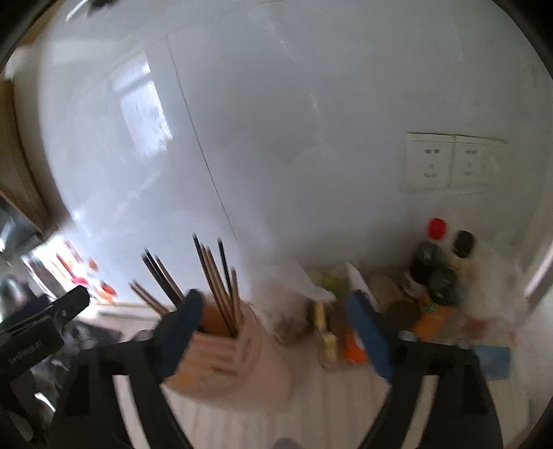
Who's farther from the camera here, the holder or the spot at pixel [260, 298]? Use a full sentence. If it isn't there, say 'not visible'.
Of the holder and the spot at pixel [260, 298], the one farther from the camera is the spot at pixel [260, 298].
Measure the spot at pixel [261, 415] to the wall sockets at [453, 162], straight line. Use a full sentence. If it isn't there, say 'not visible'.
The wall sockets at [453, 162] lies at a distance from the spot at pixel [261, 415] of about 20.4 inches.
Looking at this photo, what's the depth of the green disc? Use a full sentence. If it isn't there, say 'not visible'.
not visible
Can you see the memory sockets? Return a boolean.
false
